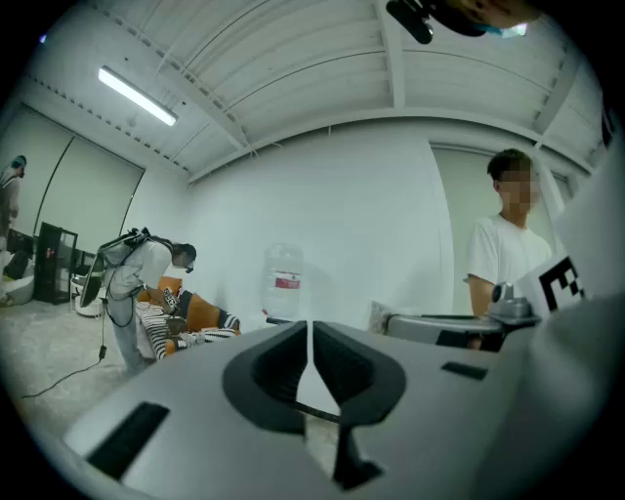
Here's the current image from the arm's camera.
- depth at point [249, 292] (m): 1.29
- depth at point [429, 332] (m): 0.09
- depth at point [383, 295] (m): 0.87
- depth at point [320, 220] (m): 1.17
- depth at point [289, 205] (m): 1.34
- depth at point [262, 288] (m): 0.91
